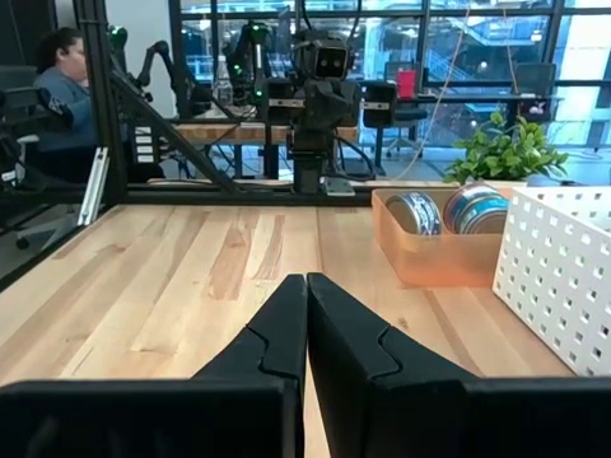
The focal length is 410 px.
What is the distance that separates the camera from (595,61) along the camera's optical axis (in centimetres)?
461.1

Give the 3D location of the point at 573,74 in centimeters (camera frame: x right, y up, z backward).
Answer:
(288.5, 167.3, -465.6)

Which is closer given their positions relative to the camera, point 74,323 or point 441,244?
point 74,323

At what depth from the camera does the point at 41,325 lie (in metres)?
0.394

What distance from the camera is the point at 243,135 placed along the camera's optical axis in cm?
170.6

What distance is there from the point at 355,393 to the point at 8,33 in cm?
362.3

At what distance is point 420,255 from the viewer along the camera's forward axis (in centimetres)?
47.3

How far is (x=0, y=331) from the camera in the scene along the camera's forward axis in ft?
1.248

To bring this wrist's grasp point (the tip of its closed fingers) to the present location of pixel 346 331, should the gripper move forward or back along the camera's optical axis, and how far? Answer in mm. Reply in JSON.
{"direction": "back", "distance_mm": 36}

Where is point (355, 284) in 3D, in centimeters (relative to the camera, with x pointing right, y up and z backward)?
(5.8, -6.5, -49.5)

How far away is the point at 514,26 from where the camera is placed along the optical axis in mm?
4543

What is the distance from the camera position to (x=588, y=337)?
0.342m

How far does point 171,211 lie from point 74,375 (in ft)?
1.390

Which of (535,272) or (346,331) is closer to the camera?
(346,331)

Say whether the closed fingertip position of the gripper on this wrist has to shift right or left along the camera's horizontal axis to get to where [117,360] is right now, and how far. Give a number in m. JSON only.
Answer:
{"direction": "left", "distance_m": 0.166}

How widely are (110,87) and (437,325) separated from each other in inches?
24.99

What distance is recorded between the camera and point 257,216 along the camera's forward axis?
2.307 ft

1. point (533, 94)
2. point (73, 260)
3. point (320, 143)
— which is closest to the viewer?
point (73, 260)

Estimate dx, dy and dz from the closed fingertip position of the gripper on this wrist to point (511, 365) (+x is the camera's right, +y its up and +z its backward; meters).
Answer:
(0.173, -0.100, -0.258)

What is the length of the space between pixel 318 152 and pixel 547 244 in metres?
0.419

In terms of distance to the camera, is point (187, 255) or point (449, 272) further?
point (187, 255)

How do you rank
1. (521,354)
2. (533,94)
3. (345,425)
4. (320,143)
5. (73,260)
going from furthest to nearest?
(533,94)
(320,143)
(73,260)
(521,354)
(345,425)

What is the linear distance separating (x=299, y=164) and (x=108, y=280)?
385mm

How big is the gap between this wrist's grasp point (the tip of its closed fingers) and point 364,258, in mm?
457

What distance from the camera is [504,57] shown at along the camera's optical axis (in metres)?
4.610

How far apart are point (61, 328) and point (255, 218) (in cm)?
36.8

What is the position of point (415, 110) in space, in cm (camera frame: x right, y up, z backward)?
(122.4, 133.6, -473.1)
